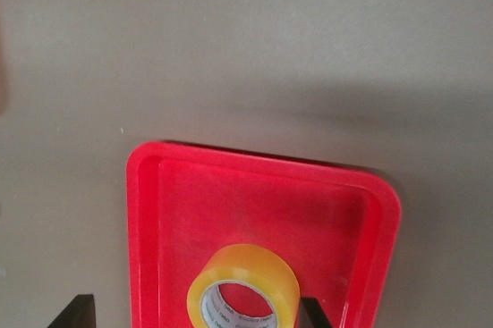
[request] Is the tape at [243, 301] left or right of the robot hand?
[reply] Right
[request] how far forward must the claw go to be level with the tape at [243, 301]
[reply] 8.9 inches
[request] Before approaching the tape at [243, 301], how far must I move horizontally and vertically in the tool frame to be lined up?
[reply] 1.4 inches to the right, then 4.3 inches down
